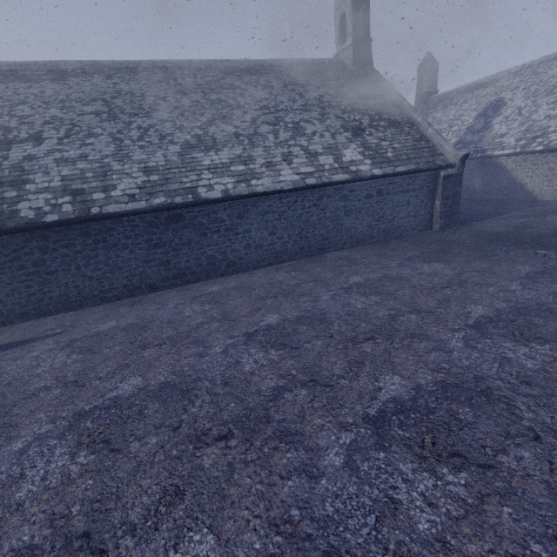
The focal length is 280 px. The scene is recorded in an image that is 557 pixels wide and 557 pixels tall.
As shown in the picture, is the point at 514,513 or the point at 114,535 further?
the point at 114,535

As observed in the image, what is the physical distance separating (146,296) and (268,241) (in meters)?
4.80

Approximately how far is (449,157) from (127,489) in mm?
15530

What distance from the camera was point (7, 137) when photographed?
960 cm

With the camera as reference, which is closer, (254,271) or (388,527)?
(388,527)

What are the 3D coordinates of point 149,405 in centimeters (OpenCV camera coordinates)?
(-217, 213, 468)

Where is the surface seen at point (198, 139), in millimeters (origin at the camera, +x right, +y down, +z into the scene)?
(-3098, -5401, 10836)

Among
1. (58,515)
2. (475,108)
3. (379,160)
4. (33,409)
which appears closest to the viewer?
(58,515)

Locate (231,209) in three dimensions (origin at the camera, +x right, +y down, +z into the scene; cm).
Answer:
(-170, -248, 998)

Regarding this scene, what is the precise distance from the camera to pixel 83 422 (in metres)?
4.50

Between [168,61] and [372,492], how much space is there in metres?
17.5

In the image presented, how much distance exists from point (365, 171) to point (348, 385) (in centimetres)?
949

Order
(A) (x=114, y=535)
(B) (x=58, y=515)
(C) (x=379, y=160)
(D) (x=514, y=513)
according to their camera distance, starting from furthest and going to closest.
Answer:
(C) (x=379, y=160) → (B) (x=58, y=515) → (A) (x=114, y=535) → (D) (x=514, y=513)

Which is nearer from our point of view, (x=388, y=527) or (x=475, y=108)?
(x=388, y=527)

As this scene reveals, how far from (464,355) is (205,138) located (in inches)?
432

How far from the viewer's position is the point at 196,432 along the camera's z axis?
4.04 metres

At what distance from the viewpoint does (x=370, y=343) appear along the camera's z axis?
5.55 meters

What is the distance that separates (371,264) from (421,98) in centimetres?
2919

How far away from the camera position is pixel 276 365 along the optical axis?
5.24 m

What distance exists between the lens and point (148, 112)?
443 inches

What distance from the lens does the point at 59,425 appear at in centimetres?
451

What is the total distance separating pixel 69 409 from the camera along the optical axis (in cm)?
482

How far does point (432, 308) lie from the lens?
6520 mm
